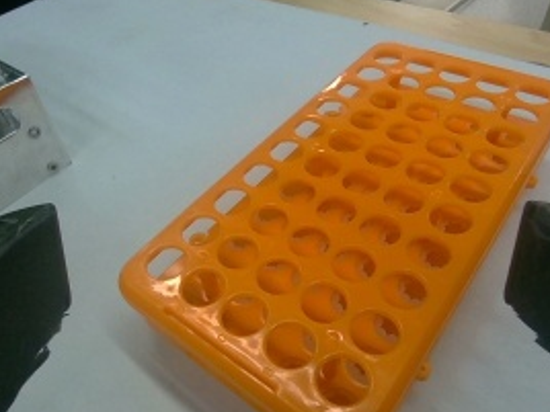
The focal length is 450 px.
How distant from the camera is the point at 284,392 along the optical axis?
15.2 centimetres

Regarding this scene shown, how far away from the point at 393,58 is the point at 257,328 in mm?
222

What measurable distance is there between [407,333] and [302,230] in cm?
6.4

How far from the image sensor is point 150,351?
0.218 meters

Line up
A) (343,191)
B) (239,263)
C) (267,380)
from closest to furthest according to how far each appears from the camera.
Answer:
(267,380) → (239,263) → (343,191)

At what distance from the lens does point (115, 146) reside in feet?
1.105

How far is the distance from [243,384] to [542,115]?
0.688 ft

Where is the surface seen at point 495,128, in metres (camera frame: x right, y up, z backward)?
(0.116, 0.041, -0.242)

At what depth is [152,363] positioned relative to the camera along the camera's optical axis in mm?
213

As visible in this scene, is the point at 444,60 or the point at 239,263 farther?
the point at 444,60

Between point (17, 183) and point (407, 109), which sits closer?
point (407, 109)

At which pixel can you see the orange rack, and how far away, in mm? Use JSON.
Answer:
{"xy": [354, 242], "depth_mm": 195}

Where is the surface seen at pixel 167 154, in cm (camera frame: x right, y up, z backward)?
(-7.9, 3.8, -32.6)

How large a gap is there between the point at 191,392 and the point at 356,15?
438 mm

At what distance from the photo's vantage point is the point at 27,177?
0.303m

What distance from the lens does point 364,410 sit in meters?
0.146

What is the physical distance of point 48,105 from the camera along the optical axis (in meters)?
0.386

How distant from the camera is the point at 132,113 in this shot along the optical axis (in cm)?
36.6
